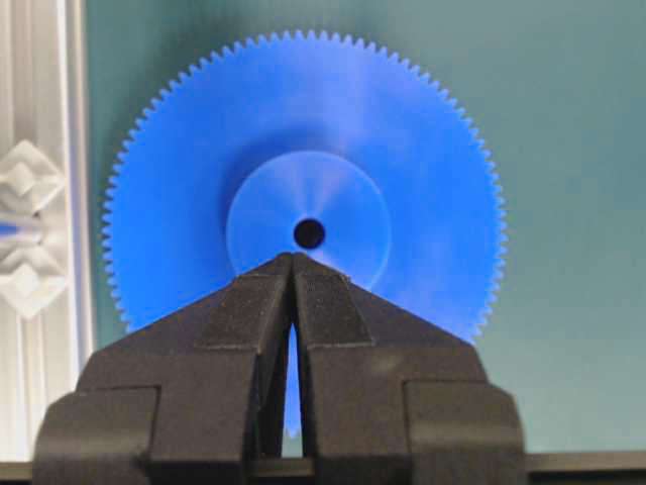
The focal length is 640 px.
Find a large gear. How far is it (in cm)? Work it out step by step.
Location: (288, 130)
Edges: (113, 177), (499, 189)
Span in the image = sqrt((499 - 113)^2 + (189 - 177)^2) = 386 px
Real span ≈ 15.3 cm
Distance = focal length * real span / span in the image = 640 * 15.3 / 386 = 25.4 cm
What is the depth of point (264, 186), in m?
0.245
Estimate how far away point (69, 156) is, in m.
0.226
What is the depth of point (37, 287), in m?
0.226
